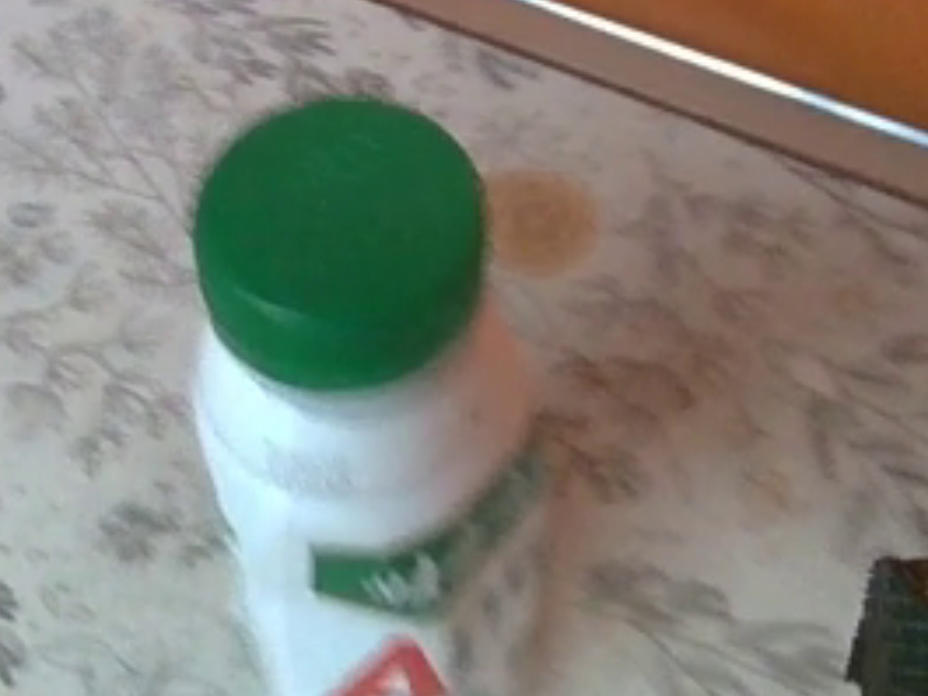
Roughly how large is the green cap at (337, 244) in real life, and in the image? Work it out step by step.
Physical span ≈ 3.8 cm
Endpoints: (194, 244), (485, 244)
Span in pixels = 485 - 194 = 291 px
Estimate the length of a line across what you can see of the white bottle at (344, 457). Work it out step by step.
Physical span ≈ 5.1 cm
Endpoints: (217, 490), (529, 409)
Span in pixels = sqrt((529 - 217)^2 + (490 - 409)^2) = 322 px
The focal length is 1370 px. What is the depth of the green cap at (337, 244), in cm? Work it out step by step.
Distance from the camera = focal length * physical span / span in pixels = 1370 * 3.8 / 291 = 17.9 cm
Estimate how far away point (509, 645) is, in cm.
27.2
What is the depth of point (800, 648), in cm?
33.8
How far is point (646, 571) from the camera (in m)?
0.353
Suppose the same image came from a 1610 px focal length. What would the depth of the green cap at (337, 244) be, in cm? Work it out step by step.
Distance from the camera = focal length * physical span / span in pixels = 1610 * 3.8 / 291 = 21.0 cm
